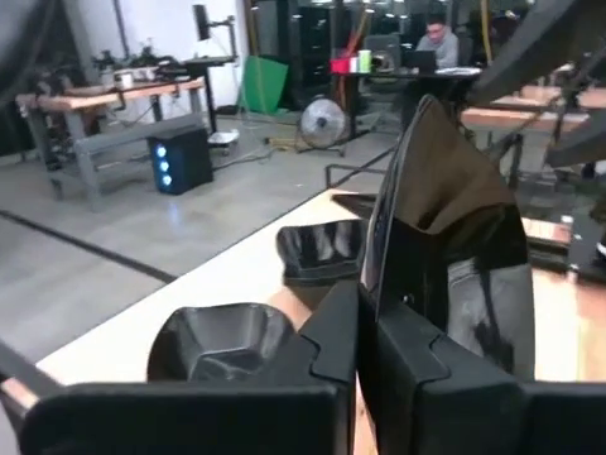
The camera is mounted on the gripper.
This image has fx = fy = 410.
### Estimate depth: point (370, 151). Measure in metres. No need to be exact. Answer in JSON.
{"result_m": 4.4}

### Any idea how far point (234, 110) is from point (379, 345)? Measure in metres. No need to be exact. Answer in JSON.
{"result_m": 6.0}

### Given the black plate seen at (451, 253) and point (124, 218), return the one closer to the camera. Answer in JSON.
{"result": "black plate seen at (451, 253)"}

